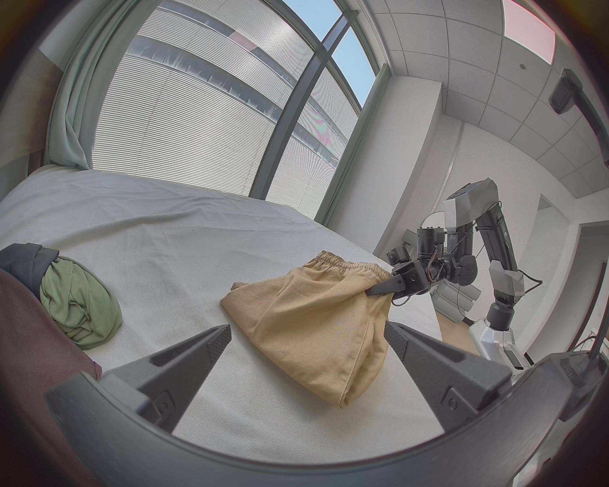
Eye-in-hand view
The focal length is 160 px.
Estimate the camera's range to the spot at [298, 172]. Answer in metres.

1.628 metres.

In this picture, how far from the camera is the spot at [332, 241], in metres?

1.020 metres.

Which sits further from the lens, the spot at [204, 292] or the spot at [314, 124]?

The spot at [314, 124].

I need the actual distance from the spot at [332, 241] to the spot at [314, 124], not the on-screen one. Answer in metres.

1.269 metres.

